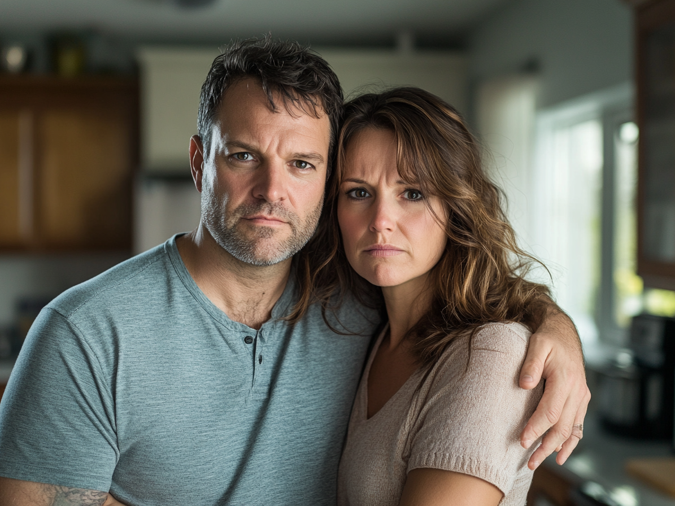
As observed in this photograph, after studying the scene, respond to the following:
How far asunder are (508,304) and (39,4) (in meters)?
3.44

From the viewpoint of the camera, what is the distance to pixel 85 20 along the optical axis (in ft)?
12.9

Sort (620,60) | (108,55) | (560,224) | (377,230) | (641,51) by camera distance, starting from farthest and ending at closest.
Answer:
(108,55), (560,224), (620,60), (641,51), (377,230)

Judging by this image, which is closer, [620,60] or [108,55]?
[620,60]

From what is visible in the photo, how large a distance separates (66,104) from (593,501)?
372 centimetres

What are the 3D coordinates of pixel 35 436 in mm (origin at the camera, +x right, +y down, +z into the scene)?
(-516, 315, 1089)

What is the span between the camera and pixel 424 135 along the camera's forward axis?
4.07 feet

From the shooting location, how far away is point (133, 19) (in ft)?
12.8

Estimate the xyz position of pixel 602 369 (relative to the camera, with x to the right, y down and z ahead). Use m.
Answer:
(1.04, 0.46, 2.55)

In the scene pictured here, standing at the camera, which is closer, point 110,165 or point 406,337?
point 406,337

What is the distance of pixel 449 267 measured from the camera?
1.33 metres

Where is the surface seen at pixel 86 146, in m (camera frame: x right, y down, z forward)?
(-1.62, -0.68, 4.10)

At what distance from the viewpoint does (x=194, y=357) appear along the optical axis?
1214mm

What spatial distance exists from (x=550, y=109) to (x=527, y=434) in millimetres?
2553

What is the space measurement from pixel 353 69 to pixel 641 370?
2534 mm

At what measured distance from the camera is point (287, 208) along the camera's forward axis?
4.06 ft

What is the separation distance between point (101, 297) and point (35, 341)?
133 millimetres

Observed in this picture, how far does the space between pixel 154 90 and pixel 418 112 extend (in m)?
3.02

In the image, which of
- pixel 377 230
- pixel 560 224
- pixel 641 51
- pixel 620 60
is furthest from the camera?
pixel 560 224

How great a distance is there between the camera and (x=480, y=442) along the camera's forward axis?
100cm

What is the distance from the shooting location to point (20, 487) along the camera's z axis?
1.09 metres

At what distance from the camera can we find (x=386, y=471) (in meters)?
1.15

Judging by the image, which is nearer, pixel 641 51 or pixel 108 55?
pixel 641 51
